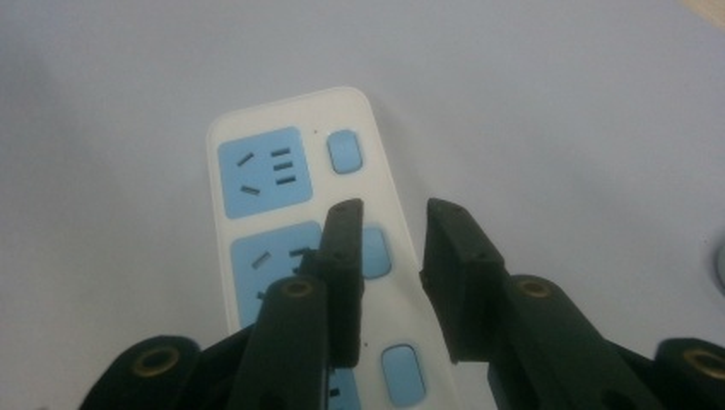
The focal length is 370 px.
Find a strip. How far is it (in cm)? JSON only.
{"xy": [265, 183], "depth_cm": 14.5}
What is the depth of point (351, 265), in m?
0.075
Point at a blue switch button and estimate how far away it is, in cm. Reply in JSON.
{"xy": [373, 251], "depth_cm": 13.4}
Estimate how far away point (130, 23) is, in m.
0.209
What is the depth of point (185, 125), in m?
0.188
